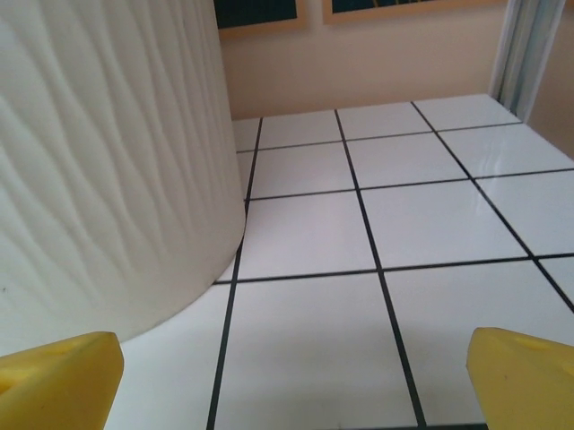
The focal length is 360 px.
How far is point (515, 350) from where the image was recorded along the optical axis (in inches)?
2.97

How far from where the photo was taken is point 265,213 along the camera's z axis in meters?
0.305

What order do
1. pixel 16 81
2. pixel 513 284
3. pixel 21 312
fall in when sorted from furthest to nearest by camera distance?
pixel 513 284, pixel 21 312, pixel 16 81

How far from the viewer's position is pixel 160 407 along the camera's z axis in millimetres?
181

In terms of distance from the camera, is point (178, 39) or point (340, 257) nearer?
point (178, 39)

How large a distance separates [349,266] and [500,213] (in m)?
0.129

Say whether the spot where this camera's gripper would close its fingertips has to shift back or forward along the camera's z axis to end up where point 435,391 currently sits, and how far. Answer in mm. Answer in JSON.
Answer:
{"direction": "forward", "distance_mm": 78}

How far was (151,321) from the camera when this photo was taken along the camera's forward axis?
0.223 meters

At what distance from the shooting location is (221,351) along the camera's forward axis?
20.3cm

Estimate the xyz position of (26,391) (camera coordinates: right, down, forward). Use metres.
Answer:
(-0.046, 0.031, 0.062)

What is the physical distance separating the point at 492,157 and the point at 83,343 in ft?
1.190

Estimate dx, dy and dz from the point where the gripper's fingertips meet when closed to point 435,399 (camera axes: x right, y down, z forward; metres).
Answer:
(0.069, 0.052, 0.076)

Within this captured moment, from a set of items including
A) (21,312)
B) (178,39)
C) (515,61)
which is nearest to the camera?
(178,39)

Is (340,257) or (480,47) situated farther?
(480,47)

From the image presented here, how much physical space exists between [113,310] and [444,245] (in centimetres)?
22.2

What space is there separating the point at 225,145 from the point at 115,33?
0.325ft

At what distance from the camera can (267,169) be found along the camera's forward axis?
0.366 metres

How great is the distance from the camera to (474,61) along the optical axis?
447 millimetres

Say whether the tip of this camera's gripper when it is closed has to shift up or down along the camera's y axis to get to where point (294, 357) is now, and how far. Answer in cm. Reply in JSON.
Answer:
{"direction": "down", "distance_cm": 4.2}

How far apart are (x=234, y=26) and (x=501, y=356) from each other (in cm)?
45.9

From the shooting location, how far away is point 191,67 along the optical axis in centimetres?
18.2

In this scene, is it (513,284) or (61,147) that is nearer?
(61,147)

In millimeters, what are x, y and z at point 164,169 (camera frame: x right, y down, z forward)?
(-66, -26, 191)

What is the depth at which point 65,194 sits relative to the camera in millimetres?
160

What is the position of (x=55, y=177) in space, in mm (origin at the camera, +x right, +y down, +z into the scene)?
(-102, -18, 154)

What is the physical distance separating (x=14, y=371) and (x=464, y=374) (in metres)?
0.184

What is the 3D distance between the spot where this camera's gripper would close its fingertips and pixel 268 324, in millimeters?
125
